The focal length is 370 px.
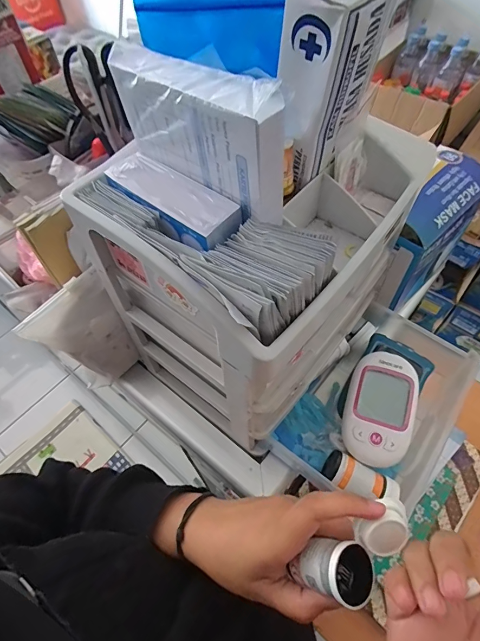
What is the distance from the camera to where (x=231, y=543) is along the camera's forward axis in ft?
0.827

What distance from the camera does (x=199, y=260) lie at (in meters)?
0.185

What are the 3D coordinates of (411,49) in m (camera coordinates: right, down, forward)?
(0.588, -0.928, 1.274)

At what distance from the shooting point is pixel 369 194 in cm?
28.1

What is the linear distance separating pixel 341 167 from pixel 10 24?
58.2cm

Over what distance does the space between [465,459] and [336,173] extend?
56.3 cm

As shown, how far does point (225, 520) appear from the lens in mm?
273

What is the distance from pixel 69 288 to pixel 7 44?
0.491 metres

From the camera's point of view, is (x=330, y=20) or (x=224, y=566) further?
(x=224, y=566)

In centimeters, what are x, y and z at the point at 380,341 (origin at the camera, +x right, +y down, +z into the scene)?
(14.2, 2.2, 37.6)

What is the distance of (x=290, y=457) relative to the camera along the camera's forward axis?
338 millimetres

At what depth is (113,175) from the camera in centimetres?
22.2

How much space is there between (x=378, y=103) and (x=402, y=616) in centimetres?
131.4

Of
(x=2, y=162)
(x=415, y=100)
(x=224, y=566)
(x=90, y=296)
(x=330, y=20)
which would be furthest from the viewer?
(x=415, y=100)

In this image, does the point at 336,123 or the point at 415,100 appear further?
the point at 415,100

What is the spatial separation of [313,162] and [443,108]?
3.669 ft

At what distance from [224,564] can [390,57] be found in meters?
1.634

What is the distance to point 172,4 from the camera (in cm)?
20.6

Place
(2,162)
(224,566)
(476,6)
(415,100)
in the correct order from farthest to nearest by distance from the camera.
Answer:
1. (476,6)
2. (415,100)
3. (2,162)
4. (224,566)

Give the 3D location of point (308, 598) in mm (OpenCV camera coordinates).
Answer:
(43, 173, 231)

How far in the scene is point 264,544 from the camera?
23.5 centimetres

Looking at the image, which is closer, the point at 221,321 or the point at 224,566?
the point at 221,321

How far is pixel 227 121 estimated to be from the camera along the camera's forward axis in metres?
0.166
